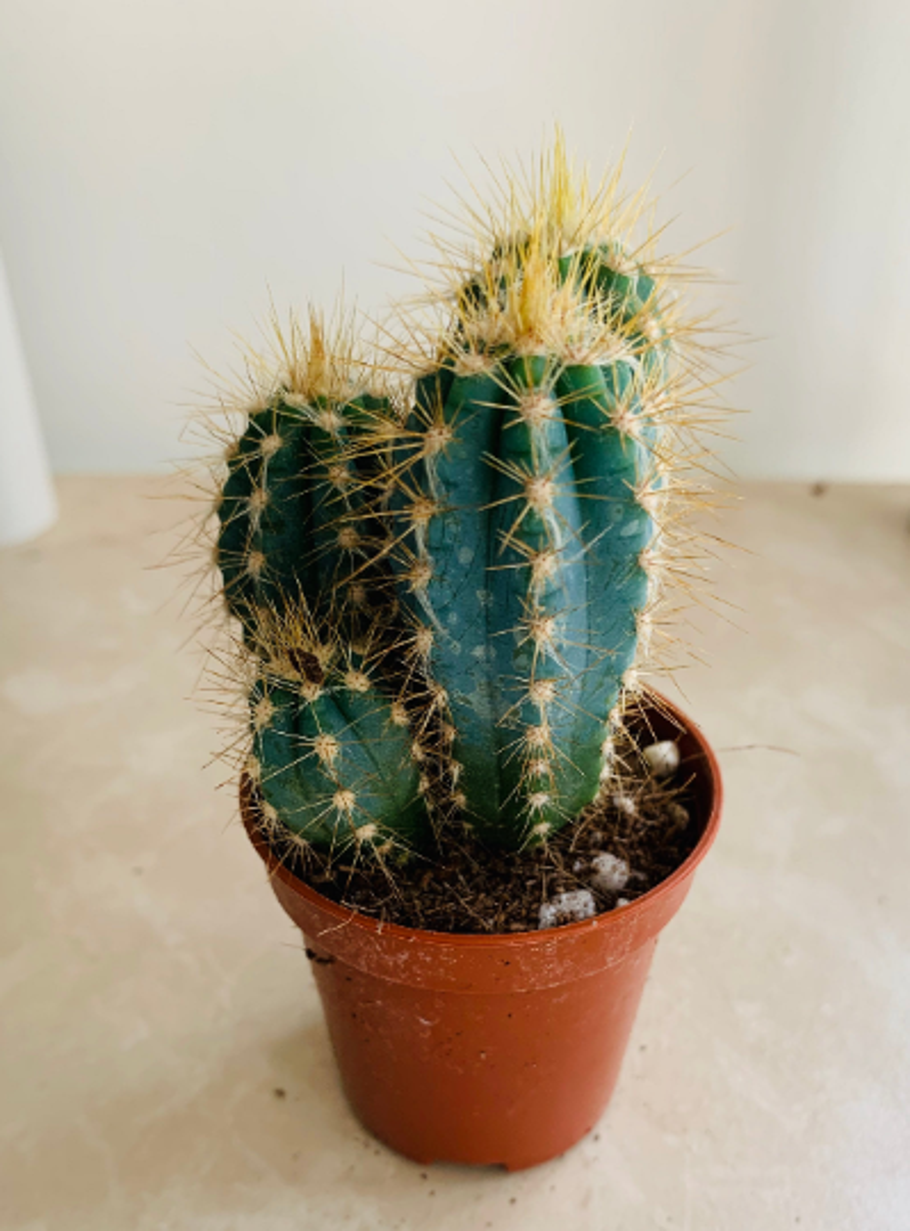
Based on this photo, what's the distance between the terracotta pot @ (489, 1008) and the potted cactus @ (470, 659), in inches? 2.5
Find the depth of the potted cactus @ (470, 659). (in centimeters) 26.8
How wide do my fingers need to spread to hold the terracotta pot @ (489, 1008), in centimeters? 8.4
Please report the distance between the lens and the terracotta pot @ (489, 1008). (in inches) 11.1
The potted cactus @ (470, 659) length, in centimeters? 16.9
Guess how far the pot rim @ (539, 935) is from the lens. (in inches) 10.7
